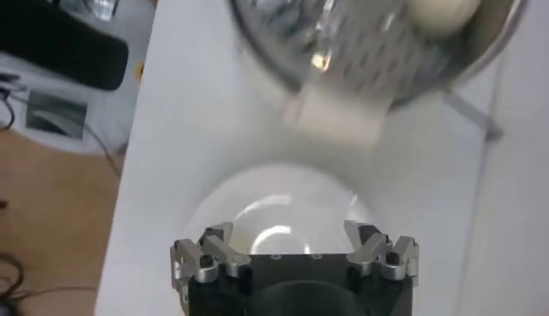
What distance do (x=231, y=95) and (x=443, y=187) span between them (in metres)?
0.387

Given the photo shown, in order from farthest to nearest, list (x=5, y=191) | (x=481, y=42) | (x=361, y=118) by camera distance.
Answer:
(x=5, y=191) > (x=481, y=42) > (x=361, y=118)

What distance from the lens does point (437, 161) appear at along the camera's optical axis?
48.2 cm

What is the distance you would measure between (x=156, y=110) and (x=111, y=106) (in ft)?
1.956

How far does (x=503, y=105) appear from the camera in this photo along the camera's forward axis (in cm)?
49.7

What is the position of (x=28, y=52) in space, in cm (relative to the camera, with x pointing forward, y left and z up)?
(70.7, 62.3, 27.1)

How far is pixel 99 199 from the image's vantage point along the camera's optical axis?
111.1 cm

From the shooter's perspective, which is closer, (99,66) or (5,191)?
(99,66)

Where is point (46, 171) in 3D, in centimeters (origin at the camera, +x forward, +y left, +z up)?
(108.8, 89.2, -3.8)

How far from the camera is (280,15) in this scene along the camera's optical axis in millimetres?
296

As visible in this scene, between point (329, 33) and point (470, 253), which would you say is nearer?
point (329, 33)

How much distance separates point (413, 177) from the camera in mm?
476

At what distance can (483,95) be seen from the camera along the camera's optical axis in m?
0.492

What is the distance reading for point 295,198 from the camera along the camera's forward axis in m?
0.443

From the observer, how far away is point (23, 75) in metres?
0.841

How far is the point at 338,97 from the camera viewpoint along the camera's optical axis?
0.834ft

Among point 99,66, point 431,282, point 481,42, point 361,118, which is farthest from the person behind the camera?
point 99,66

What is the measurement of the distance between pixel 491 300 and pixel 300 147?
16.56 inches

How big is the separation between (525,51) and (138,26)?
1.007m

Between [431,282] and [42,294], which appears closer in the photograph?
[431,282]

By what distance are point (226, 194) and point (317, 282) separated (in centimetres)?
29.9

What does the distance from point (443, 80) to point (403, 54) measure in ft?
0.191

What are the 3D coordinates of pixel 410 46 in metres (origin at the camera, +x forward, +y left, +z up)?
(0.327, -0.154, 0.132)
